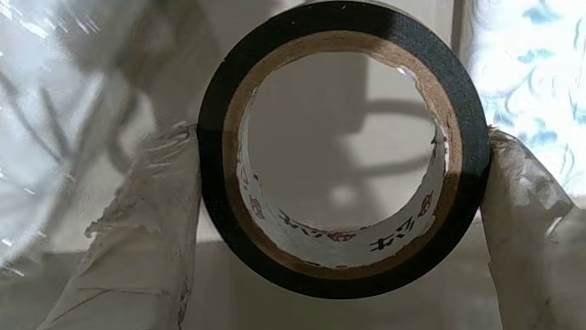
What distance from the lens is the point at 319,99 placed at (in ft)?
0.975

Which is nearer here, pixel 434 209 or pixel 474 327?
pixel 434 209

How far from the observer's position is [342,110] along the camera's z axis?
0.299 m

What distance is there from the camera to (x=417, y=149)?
0.308 metres

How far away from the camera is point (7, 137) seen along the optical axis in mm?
266

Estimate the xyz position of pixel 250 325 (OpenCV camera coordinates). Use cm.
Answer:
(-2.3, 9.1, 30.4)

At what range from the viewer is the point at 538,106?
26.1 cm

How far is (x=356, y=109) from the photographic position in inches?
11.74

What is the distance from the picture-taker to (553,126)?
265 millimetres

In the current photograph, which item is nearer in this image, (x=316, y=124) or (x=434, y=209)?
(x=434, y=209)

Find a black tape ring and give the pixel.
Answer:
(345,147)

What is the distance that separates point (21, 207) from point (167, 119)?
3.64 inches

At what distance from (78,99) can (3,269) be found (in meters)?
0.156

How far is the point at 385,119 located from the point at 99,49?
15.3 centimetres

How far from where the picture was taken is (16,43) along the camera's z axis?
0.250m

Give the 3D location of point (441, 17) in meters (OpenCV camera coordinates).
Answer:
(0.076, -0.075, 0.278)

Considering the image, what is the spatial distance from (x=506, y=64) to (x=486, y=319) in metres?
0.137
